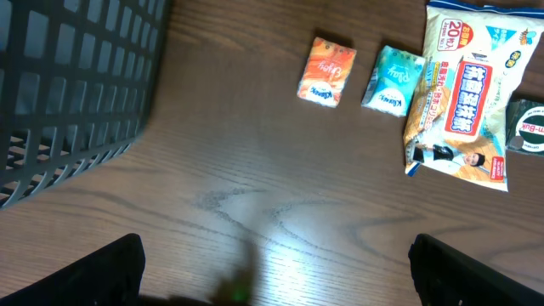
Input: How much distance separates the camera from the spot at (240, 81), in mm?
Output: Approximately 368 millimetres.
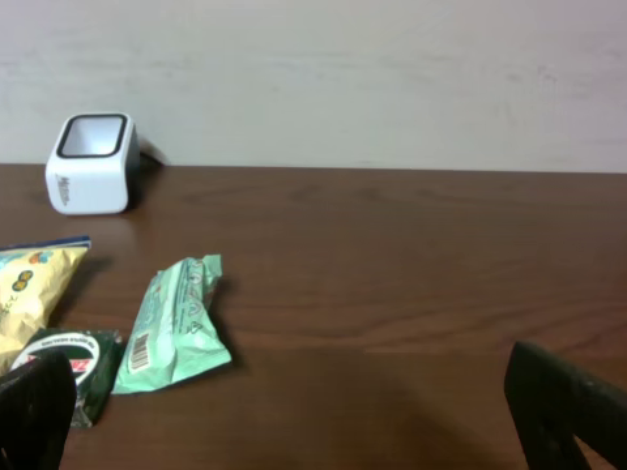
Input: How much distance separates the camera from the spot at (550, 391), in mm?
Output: Approximately 83 millimetres.
